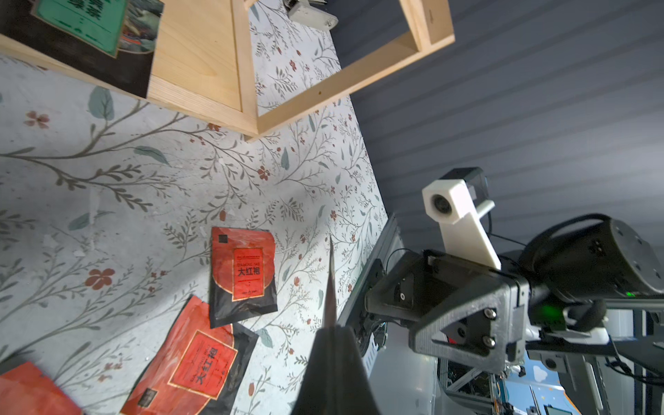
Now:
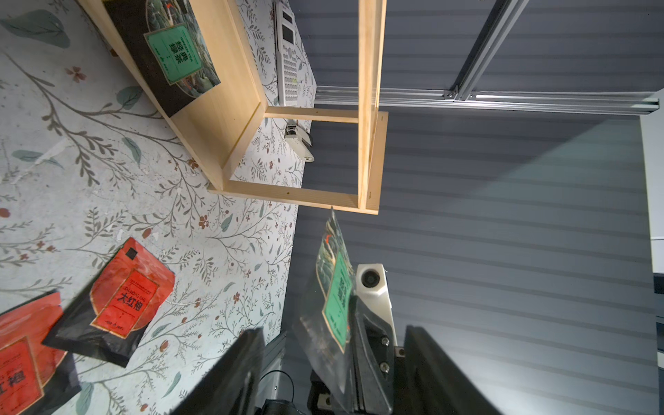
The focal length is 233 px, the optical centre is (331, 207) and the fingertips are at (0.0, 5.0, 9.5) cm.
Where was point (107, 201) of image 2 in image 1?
[170, 213]
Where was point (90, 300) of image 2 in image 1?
[220, 287]
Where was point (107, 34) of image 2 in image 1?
[13, 53]
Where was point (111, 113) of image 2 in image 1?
[103, 134]
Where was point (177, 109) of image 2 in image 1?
[147, 80]
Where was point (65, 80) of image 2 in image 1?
[35, 134]
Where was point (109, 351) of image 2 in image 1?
[258, 308]
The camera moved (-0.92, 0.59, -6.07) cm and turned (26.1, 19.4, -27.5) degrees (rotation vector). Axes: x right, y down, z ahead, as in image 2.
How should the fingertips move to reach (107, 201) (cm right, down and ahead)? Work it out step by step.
Same point in image 1: (170, 213)
Lens distortion: small
With the camera's turn undone = (170, 213) rotated by (-26.1, -19.4, 27.5) degrees = (-5, 209)
Parallax in x = -5 - 107 = -112 px
Pixels from centre = -5 - 331 = -336 px
Depth = (focal length · move right - pixels from centre · move ahead) / parallax = (233 · (-0.92) - (-336) · (-6.07)) / (-112) = (-214.36 - 2039.52) / (-112) = -2253.88 / (-112) = 20.1 cm
Right of the camera = (x - centre x) · depth / focal length = (107 - 331) · 20.1 / 233 = -19.3 cm
Down from the camera = (y - centre y) · depth / focal length = (201 - 207) · 20.1 / 233 = -0.5 cm
From the fingertips = (right, down, depth) - fingertips = (-19.3, -0.5, 20.1) - (0.0, 5.0, 9.5) = (-19.3, -5.5, 10.6) cm
Between the fingers? no
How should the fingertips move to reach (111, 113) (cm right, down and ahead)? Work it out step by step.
Same point in image 1: (103, 134)
Lens distortion: small
With the camera's turn undone = (103, 134) rotated by (-26.1, -19.4, 27.5) degrees = (6, 88)
Parallax in x = 6 - 111 = -105 px
Pixels from centre = 6 - 331 = -325 px
Depth = (focal length · move right - pixels from centre · move ahead) / parallax = (233 · (-0.92) - (-325) · (-6.07)) / (-105) = (-214.36 - 1972.75) / (-105) = -2187.11 / (-105) = 20.8 cm
Right of the camera ≈ -19.6 cm
Down from the camera ≈ -7.8 cm
From the fingertips = (right, down, depth) - fingertips = (-19.6, -7.8, 20.8) - (0.0, 5.0, 9.5) = (-19.6, -12.8, 11.3) cm
Between the fingers? no
